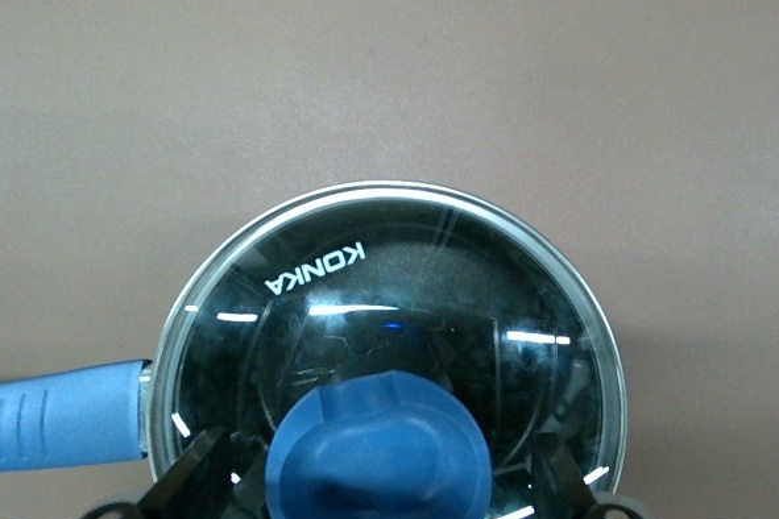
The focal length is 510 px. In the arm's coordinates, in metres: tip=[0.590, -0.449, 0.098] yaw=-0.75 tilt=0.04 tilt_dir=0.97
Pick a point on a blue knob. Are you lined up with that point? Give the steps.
Blue knob: pixel (382, 466)
Spot straight below the gripper: (383, 441)
Gap right in the picture ≈ 0.002 m
Gap up in the picture ≈ 0.007 m (measured parallel to the ground, though from here the point appears below the landing spot)
Picture right, in the arm's axes = (cos(yaw), sin(yaw)) = (cos(-0.75), sin(-0.75)) = (0.732, -0.682)
Picture up, in the arm's axes = (-sin(yaw), cos(yaw)) = (0.682, 0.732)
Move = gap right * picture right + gap up * picture up = 0.002 * (0.732, -0.682) + 0.007 * (0.682, 0.732) = (0.006, 0.004) m
New position = tip + move = (0.590, -0.449) + (0.006, 0.004) = (0.596, -0.445) m
Distance to move = sqrt(0.006^2 + 0.004^2) = 0.007 m
Lined up (within 0.02 m)? 0.007 < 0.02, so yes
